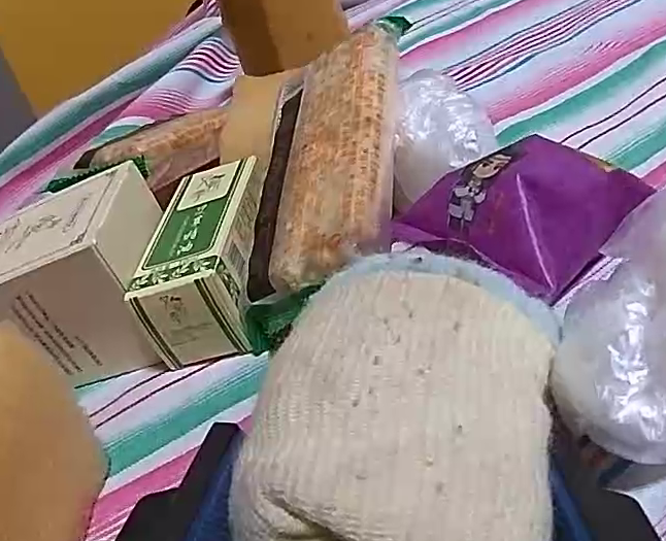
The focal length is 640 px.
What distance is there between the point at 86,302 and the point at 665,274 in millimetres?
158

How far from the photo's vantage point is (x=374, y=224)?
6.35 inches

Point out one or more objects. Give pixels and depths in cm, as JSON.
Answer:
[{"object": "green box", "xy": [193, 269], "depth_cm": 17.7}, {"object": "rolled cream cloth", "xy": [400, 454], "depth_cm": 8.8}, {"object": "purple packet", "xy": [524, 206], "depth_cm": 14.2}, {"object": "long snack pack", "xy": [337, 165], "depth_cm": 17.5}]

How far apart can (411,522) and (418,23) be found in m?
0.328

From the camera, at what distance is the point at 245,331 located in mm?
183

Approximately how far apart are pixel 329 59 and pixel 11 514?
0.547 ft

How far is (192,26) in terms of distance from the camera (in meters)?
0.417

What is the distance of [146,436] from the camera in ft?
0.571

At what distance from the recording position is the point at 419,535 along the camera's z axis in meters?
0.079

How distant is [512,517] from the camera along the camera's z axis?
0.082 meters

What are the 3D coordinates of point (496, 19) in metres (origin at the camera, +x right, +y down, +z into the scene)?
(0.088, -0.138, 0.319)

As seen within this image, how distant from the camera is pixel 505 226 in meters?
0.143

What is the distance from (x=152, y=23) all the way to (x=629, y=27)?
0.778 meters

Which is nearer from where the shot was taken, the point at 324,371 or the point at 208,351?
the point at 324,371

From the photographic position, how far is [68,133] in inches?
16.40

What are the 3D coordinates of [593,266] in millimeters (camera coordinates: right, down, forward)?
(65, -1, 148)

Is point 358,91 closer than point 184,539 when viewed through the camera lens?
No

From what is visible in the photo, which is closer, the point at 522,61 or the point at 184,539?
the point at 184,539
